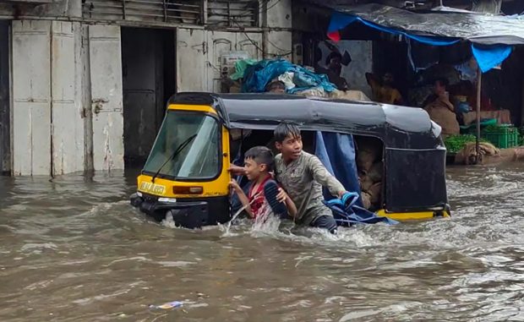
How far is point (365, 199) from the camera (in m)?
8.883
